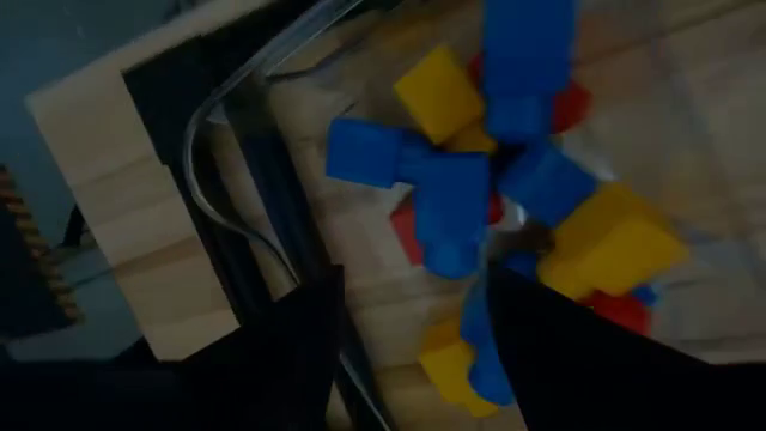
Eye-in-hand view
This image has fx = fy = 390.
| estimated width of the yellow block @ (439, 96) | 3.2cm |
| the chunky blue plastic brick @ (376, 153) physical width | 2.9cm |
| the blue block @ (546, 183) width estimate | 3.6cm |
